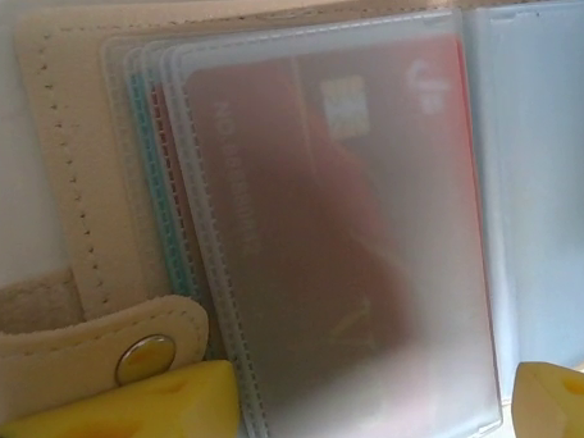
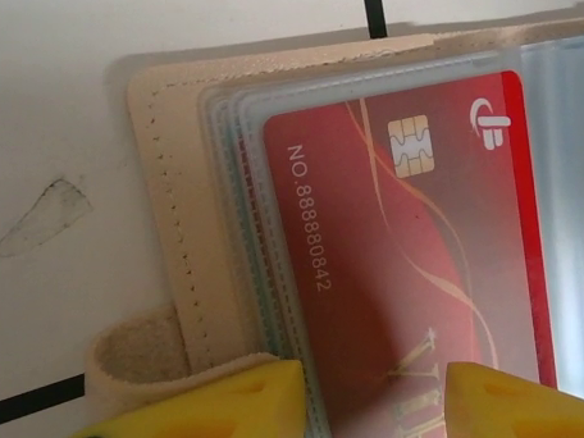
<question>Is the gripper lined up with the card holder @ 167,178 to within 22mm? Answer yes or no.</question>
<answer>no</answer>
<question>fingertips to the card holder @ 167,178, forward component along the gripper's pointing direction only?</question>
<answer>9mm</answer>
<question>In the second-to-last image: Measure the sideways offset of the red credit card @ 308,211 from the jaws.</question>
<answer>left: 12mm</answer>
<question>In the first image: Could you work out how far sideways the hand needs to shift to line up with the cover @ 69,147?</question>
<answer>left: 49mm</answer>
